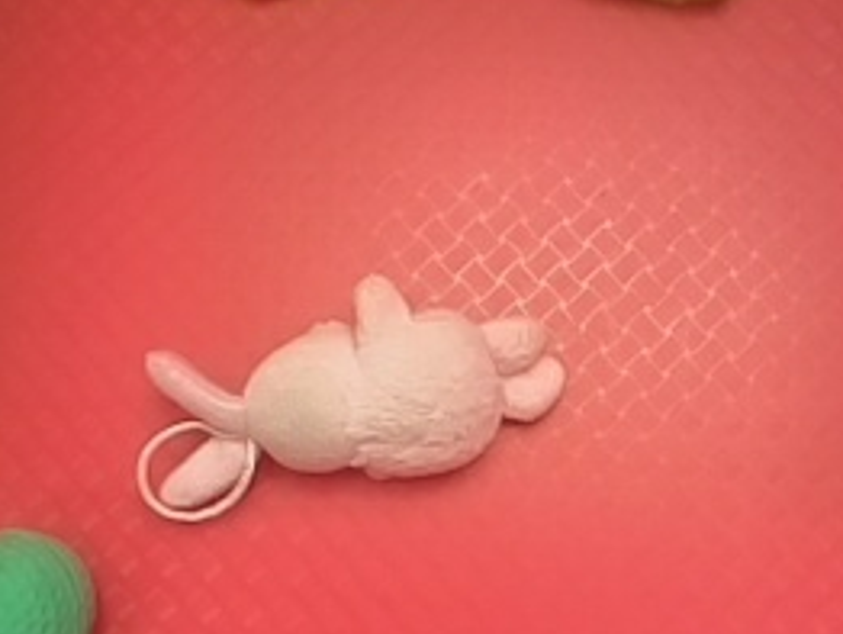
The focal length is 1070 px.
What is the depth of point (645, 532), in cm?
30.6
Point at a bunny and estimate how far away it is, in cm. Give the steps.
Location: (400, 394)
Edges: (195, 416), (545, 347)
Span in the image = sqrt((545 - 195)^2 + (416 - 347)^2) = 357 px
Real span ≈ 10.0 cm
Distance from the camera = focal length * real span / span in the image = 1070 * 10.0 / 357 = 30.0 cm
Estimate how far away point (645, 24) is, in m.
0.322
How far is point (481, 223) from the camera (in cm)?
31.6
